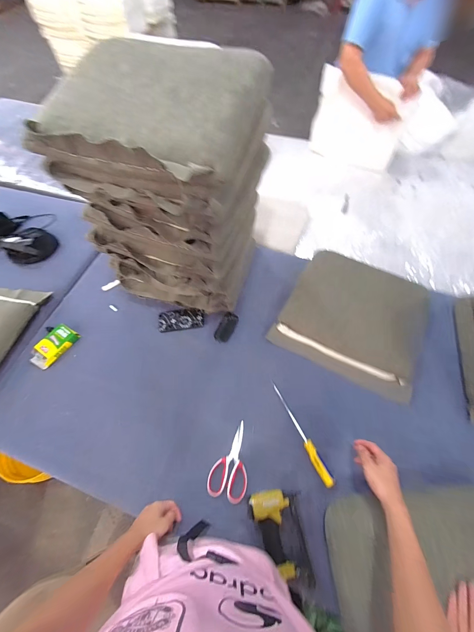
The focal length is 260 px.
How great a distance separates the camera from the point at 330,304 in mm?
839

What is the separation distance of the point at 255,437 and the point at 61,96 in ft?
3.092

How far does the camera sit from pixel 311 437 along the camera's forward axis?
29.53 inches

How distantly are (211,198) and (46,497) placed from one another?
1747 mm

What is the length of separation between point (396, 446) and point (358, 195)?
131.5 centimetres

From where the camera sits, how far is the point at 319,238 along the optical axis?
132.0 centimetres

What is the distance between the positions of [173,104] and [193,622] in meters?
0.750

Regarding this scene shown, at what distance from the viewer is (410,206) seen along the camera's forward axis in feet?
4.853

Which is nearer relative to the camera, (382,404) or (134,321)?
(382,404)

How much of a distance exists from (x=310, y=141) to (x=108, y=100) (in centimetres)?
155.1

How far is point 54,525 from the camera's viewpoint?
1.358m

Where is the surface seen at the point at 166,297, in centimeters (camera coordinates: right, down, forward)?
(-23.9, -6.2, 88.7)

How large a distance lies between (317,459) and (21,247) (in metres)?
1.324

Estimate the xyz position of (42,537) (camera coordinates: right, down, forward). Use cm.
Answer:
(-100.7, 114.9, 135.8)

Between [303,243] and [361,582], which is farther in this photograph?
[303,243]

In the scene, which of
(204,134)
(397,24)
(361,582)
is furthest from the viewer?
(397,24)

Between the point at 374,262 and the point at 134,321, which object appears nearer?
the point at 134,321

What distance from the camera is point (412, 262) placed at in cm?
124.1

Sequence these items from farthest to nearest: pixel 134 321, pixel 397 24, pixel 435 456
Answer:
1. pixel 397 24
2. pixel 134 321
3. pixel 435 456

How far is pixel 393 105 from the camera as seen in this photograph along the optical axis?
4.707 feet

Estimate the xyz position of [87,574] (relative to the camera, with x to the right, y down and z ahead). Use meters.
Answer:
(-0.246, 0.424, 0.430)

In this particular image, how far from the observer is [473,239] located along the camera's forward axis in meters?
1.297

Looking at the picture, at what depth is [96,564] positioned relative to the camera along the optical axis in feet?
1.466
